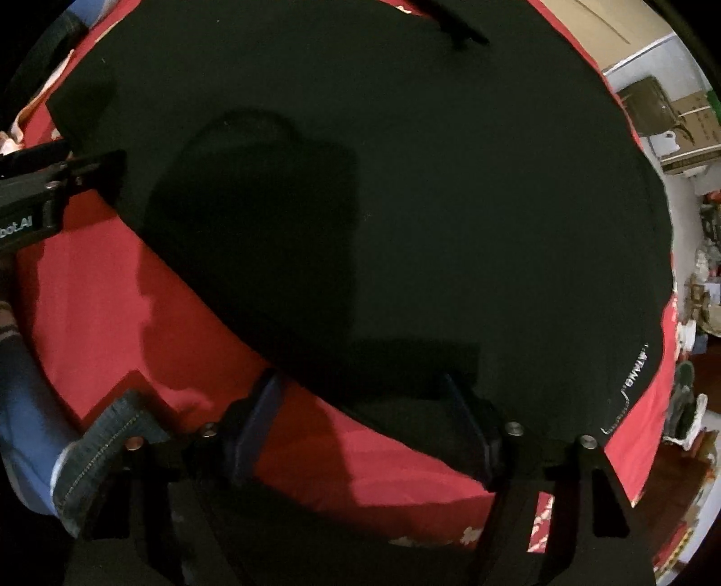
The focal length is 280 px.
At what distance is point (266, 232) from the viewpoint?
108 millimetres

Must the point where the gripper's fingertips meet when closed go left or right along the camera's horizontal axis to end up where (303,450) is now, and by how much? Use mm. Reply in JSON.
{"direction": "left", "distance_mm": 28}

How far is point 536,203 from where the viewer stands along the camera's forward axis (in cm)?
12.4

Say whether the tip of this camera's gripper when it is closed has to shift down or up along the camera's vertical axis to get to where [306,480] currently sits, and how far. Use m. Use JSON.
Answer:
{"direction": "down", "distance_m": 0.054}

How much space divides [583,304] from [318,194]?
0.552ft

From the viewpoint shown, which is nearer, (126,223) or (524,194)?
(126,223)

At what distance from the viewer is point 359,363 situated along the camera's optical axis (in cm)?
11.8

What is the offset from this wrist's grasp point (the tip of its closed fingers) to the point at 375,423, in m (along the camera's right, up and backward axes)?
(0.007, -0.019, 0.010)

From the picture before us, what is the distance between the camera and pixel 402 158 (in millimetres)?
114

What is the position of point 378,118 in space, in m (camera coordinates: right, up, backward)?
(0.010, 0.089, -0.112)

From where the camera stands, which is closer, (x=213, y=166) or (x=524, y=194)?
(x=213, y=166)

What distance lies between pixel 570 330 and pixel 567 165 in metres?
0.109

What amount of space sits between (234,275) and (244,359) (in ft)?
0.122

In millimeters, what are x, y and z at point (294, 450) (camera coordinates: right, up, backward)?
(-31, -71, -117)

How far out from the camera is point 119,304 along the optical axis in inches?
4.06

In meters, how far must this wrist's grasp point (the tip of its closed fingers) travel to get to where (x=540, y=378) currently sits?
0.104

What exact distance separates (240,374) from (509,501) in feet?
0.370

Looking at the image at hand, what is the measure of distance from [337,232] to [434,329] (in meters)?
0.059

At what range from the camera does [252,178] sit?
4.17 inches

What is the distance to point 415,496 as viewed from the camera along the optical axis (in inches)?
4.96

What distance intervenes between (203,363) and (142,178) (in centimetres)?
9.9

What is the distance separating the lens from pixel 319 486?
0.120 m

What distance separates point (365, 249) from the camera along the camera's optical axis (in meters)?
0.115

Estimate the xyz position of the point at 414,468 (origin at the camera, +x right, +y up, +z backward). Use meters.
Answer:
(0.029, -0.087, -0.125)
